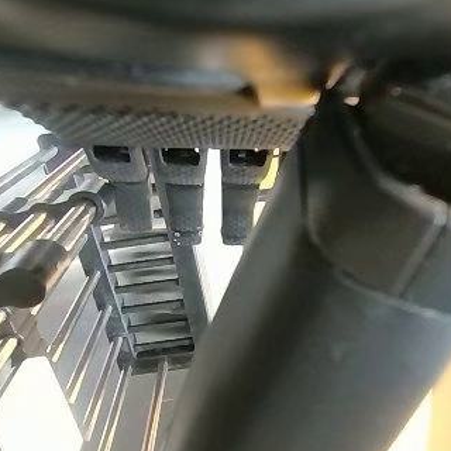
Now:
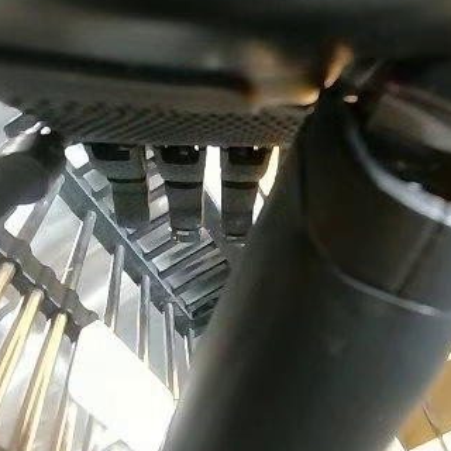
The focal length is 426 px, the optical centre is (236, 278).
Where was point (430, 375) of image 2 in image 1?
on the gripper
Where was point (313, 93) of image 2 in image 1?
on the gripper
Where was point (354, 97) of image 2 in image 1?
on the gripper
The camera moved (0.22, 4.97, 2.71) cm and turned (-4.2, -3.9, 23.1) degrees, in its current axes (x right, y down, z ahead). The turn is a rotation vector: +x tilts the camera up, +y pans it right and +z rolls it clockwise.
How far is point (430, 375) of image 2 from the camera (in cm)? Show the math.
Match in image 1: it moves with the camera, so can't triangulate
Estimated depth ≈ 6.0 cm
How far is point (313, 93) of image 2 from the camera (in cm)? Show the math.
Match in image 1: it moves with the camera, so can't triangulate
Estimated depth ≈ 5.4 cm
